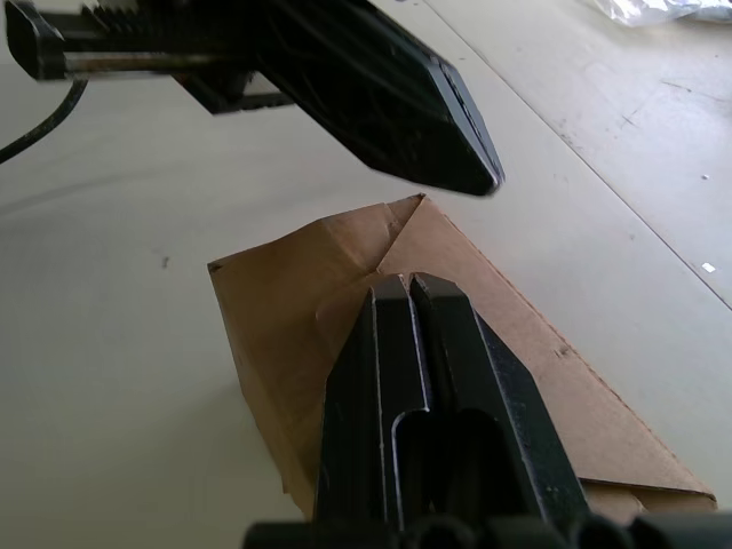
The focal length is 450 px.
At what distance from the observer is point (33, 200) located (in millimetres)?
203

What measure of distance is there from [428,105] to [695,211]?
206 mm

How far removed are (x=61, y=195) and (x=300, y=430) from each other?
0.608 feet

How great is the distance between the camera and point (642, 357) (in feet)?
0.58

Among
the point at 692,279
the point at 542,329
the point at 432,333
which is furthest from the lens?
the point at 692,279

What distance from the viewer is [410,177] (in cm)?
11.2

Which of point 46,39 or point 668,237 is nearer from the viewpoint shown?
point 46,39

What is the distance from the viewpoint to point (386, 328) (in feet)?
0.26

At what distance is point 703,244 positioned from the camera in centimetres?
21.7

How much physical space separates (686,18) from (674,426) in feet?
1.19

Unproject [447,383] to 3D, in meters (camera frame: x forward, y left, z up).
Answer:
(0.065, -0.012, -0.016)

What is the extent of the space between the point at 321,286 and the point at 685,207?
0.22m

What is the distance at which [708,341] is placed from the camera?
0.18 metres

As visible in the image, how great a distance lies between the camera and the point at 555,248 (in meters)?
0.21

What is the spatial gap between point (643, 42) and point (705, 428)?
304 millimetres

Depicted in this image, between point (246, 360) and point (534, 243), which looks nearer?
point (246, 360)

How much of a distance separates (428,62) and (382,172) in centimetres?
2.8

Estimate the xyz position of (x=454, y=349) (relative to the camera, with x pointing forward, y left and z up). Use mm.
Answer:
(71, -14, -12)

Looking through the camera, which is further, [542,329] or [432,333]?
[542,329]

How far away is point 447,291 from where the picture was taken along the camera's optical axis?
3.85 inches

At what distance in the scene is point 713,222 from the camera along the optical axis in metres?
0.23

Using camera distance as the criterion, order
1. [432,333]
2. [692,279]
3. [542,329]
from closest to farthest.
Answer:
[432,333]
[542,329]
[692,279]

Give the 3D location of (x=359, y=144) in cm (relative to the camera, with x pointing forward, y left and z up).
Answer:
(11.3, 0.2, 3.2)
